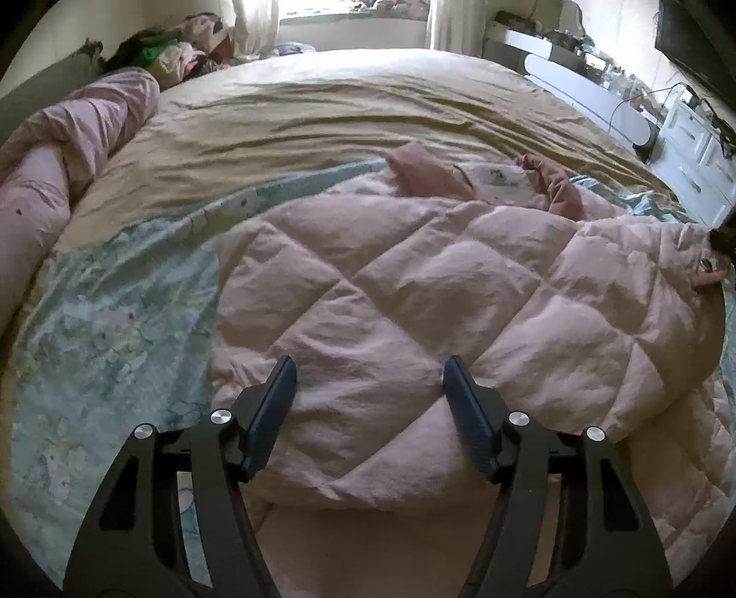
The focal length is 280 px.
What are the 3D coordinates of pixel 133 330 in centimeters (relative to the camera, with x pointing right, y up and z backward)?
(-23.7, -3.8, -21.2)

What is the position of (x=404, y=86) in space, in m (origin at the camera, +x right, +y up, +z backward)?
(0.087, 0.487, -0.535)

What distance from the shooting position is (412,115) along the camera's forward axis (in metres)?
0.42

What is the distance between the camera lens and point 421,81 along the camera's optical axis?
58.1 centimetres

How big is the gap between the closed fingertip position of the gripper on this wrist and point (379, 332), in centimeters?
2.2

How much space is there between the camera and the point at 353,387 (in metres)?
0.13

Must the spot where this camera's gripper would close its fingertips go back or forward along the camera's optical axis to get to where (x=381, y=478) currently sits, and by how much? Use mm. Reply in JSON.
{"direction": "back", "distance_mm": 24}

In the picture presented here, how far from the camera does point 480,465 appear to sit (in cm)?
7.0

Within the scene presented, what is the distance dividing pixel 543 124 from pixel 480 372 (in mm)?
636

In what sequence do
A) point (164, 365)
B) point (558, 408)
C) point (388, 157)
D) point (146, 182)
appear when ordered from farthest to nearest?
point (146, 182) → point (388, 157) → point (164, 365) → point (558, 408)

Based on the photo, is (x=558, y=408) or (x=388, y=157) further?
(x=388, y=157)

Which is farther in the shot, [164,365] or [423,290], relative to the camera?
[164,365]

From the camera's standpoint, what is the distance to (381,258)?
0.525ft

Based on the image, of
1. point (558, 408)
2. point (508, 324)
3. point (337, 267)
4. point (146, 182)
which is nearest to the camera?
point (558, 408)

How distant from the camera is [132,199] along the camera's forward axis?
1.082ft

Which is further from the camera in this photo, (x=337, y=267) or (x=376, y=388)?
(x=337, y=267)

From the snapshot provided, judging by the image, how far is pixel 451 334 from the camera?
14.1 cm

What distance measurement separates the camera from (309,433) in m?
0.12

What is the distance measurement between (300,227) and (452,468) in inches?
6.36

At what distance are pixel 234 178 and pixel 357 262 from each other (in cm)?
27.6

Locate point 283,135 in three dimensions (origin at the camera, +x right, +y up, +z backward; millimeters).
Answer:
(-137, 256, -395)

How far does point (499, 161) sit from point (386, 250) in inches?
12.21

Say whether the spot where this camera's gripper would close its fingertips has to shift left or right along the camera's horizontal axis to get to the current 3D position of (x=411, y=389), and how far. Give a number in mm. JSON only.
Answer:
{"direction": "right", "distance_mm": 21}

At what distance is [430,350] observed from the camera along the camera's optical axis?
0.461ft

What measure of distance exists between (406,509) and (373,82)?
764mm

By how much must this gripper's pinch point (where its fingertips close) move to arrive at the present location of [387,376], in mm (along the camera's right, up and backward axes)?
(10, -5, -1)

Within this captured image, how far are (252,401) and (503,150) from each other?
0.47 metres
